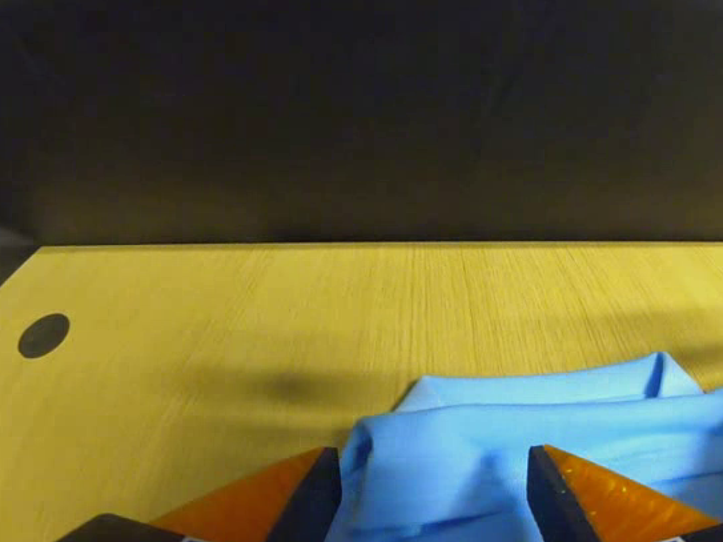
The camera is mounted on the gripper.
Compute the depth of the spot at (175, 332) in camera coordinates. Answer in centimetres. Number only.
24.6
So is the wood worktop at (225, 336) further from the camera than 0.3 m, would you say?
No
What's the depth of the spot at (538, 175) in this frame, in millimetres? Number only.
235
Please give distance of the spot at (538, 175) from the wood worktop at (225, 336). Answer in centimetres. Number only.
21.6
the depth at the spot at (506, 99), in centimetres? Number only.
19.6
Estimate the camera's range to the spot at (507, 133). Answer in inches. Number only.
8.4
